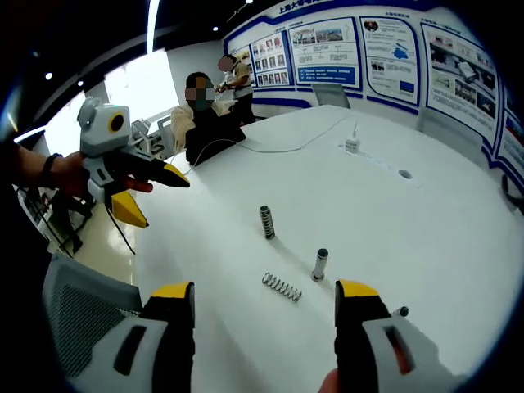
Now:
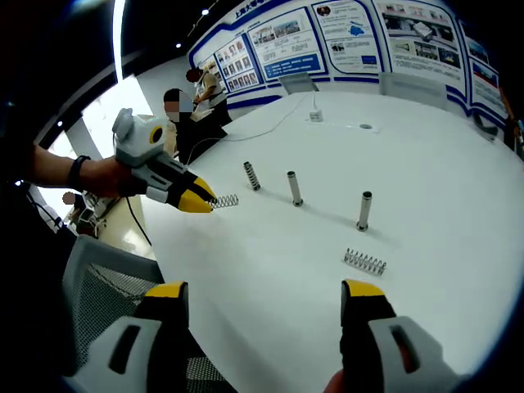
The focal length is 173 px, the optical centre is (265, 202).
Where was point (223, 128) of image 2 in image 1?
[243, 128]
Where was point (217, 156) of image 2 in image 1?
[229, 166]
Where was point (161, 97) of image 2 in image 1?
[185, 79]
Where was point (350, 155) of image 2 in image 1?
[387, 215]
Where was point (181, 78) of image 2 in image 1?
[212, 62]
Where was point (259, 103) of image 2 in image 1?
[285, 104]
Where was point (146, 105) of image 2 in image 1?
[172, 83]
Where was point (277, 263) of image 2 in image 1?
[277, 350]
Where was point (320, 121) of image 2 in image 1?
[356, 153]
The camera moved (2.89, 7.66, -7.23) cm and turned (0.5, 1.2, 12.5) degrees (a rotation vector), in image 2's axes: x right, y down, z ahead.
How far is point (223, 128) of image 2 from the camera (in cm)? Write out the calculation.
Same point in image 1: (243, 128)
Lens distortion: too large to triangulate
Depth: about 79.3 cm
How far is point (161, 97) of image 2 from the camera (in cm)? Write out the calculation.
Same point in image 1: (185, 79)
Lens distortion: too large to triangulate
Depth: about 315.8 cm
